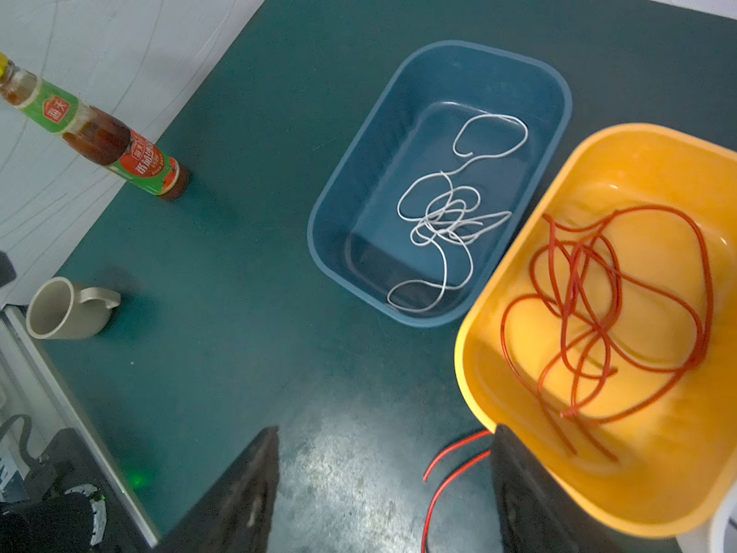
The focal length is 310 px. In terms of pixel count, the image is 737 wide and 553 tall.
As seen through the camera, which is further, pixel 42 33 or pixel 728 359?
pixel 42 33

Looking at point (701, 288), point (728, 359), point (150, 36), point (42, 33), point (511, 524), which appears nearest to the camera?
point (511, 524)

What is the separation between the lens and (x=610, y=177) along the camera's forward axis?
28.0 centimetres

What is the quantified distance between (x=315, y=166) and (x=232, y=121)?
0.164 metres

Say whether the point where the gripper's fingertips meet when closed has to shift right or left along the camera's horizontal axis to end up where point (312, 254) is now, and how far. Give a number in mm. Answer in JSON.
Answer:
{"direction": "left", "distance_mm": 52}

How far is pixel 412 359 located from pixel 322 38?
0.441 meters

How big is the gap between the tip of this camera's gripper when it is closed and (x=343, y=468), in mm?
228

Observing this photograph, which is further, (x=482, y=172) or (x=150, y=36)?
(x=150, y=36)

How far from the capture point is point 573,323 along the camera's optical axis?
26.9 centimetres

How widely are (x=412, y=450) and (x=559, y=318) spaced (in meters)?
0.171

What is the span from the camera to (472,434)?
271 mm

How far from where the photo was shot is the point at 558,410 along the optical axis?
0.252 m

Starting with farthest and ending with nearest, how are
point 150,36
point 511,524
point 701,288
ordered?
point 150,36, point 701,288, point 511,524

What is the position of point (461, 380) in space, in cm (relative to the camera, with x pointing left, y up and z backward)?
(-6.7, -6.9, -22.0)

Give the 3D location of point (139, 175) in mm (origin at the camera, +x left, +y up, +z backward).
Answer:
(274, 113, -375)

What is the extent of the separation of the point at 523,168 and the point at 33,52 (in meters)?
0.555

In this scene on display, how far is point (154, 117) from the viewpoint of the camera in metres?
0.465

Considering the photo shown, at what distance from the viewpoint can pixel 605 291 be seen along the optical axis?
0.269 meters

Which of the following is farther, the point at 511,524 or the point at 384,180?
the point at 384,180

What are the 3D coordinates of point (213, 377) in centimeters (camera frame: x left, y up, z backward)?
(17.1, -10.4, -35.0)

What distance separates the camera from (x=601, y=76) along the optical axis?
0.324 m

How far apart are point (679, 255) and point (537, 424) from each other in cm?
18.4

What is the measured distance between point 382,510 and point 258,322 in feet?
0.697

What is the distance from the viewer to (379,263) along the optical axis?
0.332 m

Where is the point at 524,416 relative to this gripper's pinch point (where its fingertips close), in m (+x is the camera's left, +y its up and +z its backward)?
(-0.127, -0.060, -0.161)

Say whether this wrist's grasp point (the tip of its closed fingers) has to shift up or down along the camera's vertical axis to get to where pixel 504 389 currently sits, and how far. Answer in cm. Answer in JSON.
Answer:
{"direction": "down", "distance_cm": 4.2}

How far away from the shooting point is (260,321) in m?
0.353
